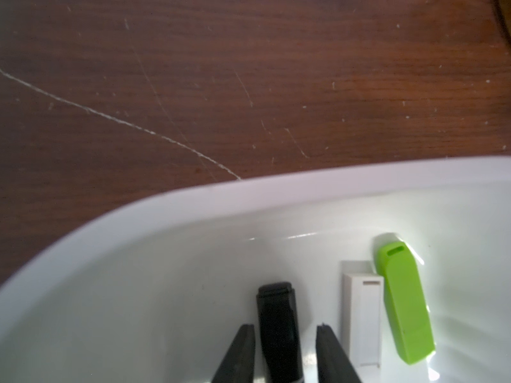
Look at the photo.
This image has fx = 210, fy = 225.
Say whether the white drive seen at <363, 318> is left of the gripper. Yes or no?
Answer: No.
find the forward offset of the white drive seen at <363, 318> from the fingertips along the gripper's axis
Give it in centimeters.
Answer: 0.5 cm.
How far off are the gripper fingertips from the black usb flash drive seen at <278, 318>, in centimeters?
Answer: 0.7 cm.
